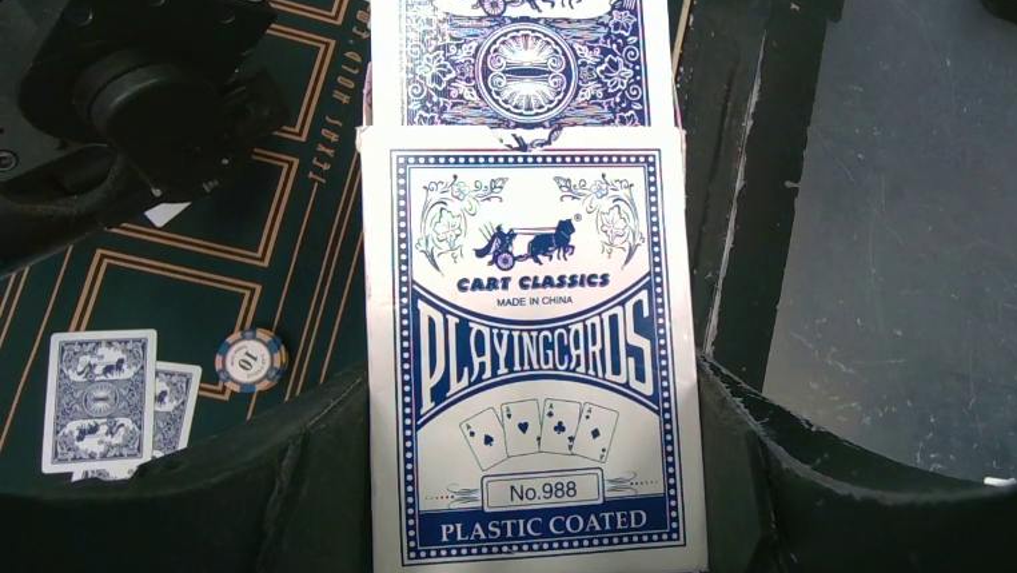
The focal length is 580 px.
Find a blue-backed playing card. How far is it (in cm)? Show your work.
Location: (100, 366)
Edge pixels: (96, 467), (101, 331)
Size in the image = √((101 - 96)² + (467 - 331)²) = 136 px
Actual size ≈ 8.7 cm
Depth = focal length × actual size / size in the image = 580 × 8.7 / 136 = 37.1 cm
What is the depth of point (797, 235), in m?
0.44
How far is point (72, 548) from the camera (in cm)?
4.5
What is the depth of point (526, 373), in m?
0.11
